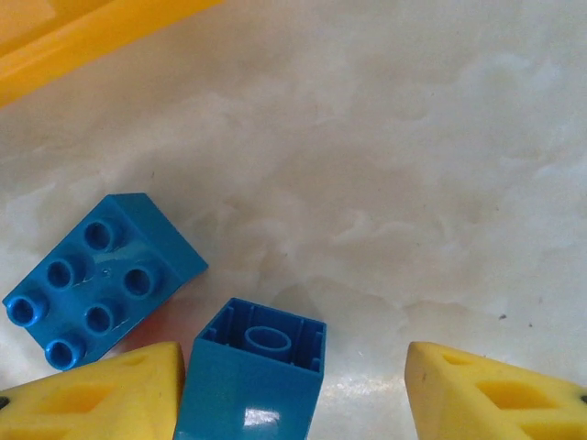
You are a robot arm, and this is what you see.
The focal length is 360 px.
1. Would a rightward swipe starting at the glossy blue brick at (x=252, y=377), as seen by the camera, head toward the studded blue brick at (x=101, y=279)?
No
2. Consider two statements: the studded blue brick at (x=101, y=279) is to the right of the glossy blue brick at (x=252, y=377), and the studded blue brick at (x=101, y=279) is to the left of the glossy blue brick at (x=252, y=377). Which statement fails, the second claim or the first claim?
The first claim
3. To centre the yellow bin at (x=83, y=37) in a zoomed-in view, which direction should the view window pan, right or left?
Left
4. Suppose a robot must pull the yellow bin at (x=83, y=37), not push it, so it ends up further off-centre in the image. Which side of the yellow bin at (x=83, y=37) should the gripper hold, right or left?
Left
